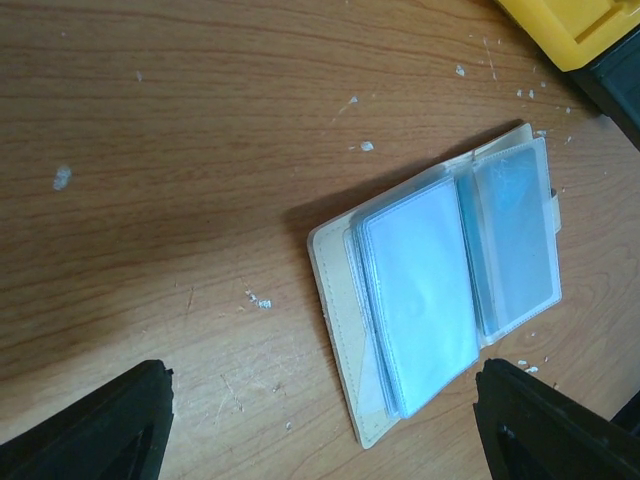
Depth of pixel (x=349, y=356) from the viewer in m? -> 0.15
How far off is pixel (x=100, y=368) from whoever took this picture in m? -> 0.11
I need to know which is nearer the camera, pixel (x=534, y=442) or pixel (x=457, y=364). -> pixel (x=534, y=442)
